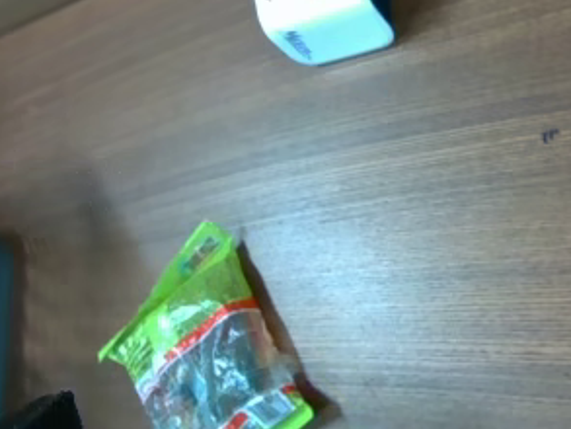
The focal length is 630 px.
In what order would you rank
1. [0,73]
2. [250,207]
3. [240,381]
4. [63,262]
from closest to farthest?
1. [240,381]
2. [250,207]
3. [63,262]
4. [0,73]

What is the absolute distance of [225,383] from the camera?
0.457m

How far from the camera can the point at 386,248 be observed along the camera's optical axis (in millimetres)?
429

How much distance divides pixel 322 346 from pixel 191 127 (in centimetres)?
23.4

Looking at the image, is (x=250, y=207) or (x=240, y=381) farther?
(x=250, y=207)

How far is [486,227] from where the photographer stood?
0.385 metres

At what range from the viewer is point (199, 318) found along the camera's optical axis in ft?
1.567

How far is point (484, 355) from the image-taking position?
1.225 feet

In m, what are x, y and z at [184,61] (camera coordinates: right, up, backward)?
(-0.090, 0.140, -0.595)

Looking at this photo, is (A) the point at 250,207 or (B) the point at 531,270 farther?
(A) the point at 250,207

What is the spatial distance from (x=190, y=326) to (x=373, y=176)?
6.86 inches

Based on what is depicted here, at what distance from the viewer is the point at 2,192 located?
749mm

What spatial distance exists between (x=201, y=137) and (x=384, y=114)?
0.183 meters

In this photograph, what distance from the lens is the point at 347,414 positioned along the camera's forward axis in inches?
16.87

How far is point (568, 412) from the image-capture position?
33.8cm

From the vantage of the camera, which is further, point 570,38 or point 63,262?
point 63,262

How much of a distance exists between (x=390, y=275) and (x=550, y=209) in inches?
4.57

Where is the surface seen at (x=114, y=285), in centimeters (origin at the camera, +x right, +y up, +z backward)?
(-15.1, -6.4, -60.3)

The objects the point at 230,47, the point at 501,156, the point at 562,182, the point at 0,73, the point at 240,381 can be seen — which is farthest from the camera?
the point at 0,73

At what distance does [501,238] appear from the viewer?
0.378m

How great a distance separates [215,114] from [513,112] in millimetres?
267

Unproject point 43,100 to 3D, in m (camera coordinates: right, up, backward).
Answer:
(-0.259, 0.125, -0.731)

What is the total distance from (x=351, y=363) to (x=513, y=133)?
7.41 inches
